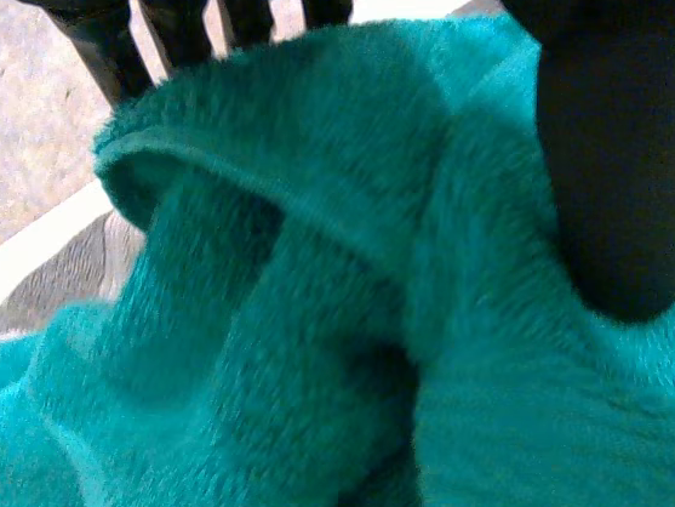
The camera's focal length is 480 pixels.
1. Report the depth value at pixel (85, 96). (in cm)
58.3 cm
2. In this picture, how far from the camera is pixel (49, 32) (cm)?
54.4 cm
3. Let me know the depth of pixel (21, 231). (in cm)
59.5 cm
